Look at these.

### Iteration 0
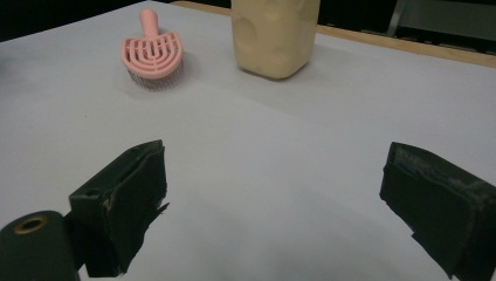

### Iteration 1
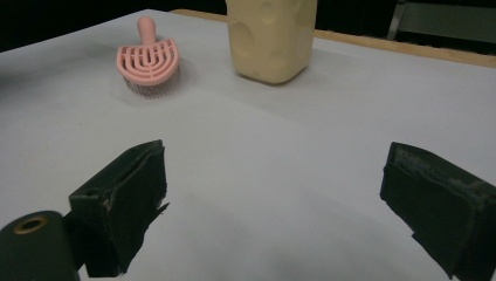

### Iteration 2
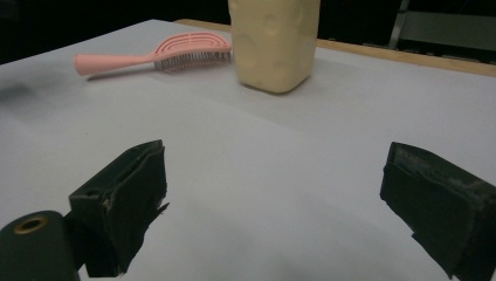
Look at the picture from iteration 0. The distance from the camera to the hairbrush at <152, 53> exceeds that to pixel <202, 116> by 0.053 m.
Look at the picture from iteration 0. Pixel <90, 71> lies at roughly 0.347 m from the camera.
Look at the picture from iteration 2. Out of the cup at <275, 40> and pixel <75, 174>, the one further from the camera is the cup at <275, 40>.
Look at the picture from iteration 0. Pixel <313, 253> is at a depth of 0.154 m.
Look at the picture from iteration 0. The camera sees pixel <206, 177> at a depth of 0.202 m.
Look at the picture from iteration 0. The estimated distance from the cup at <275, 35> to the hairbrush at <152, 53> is 0.155 m.
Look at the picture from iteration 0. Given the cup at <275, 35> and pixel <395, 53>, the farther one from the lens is pixel <395, 53>.
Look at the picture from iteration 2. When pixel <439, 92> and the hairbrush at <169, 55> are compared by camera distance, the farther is the hairbrush at <169, 55>.
